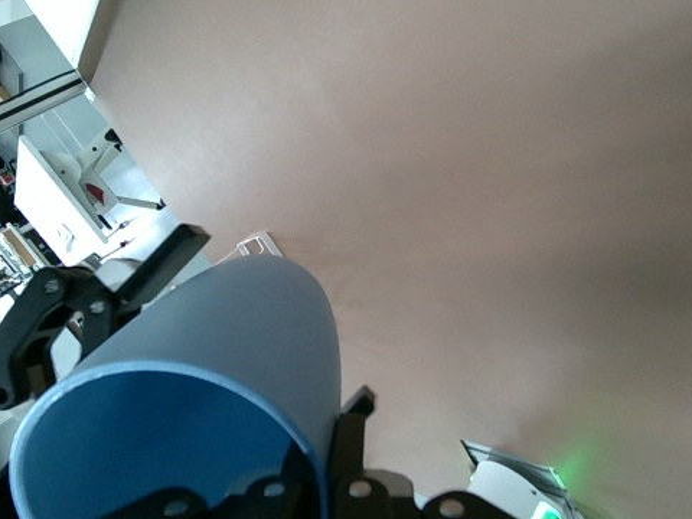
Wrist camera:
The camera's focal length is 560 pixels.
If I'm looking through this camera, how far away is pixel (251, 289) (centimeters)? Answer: 17.5 cm
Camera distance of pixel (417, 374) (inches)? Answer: 38.0 in
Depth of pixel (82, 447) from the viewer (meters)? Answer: 0.160 m
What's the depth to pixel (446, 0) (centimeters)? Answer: 46.7 cm
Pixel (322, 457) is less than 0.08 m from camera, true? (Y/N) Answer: N
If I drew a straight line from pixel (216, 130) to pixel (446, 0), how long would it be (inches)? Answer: 22.0 in
